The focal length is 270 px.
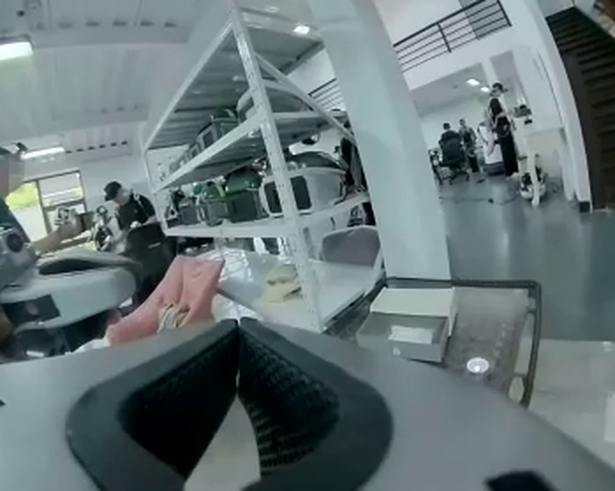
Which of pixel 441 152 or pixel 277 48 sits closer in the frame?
pixel 277 48

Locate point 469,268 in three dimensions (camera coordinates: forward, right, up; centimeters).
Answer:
(187.7, 115.4, -19.7)

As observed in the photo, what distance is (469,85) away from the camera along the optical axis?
15.285 ft

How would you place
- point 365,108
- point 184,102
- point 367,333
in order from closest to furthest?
point 367,333
point 365,108
point 184,102

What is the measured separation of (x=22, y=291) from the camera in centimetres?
13.1

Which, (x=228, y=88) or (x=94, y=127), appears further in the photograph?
(x=94, y=127)

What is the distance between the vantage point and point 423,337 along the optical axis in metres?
0.75

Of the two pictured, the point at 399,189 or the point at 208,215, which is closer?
the point at 399,189

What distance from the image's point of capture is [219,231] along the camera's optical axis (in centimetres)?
132.1

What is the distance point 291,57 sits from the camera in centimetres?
116.7

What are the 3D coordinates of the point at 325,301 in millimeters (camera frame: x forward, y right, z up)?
(1303, 85, -266)

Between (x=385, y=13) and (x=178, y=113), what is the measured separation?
5839 mm

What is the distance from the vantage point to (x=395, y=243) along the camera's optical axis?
3.818ft

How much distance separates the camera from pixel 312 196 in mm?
1040

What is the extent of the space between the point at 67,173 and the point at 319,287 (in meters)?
4.30

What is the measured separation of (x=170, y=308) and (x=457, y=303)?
1.27 m

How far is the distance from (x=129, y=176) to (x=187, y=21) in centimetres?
310.0

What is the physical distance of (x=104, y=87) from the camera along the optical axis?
77.05 inches

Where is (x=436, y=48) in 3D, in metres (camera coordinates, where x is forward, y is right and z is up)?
(4.320, 2.789, 3.695)

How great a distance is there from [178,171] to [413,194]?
130.5cm

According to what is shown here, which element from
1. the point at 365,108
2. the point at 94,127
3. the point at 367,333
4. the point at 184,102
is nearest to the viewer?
the point at 367,333

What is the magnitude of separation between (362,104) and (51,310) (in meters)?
1.14

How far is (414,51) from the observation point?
4.62 meters
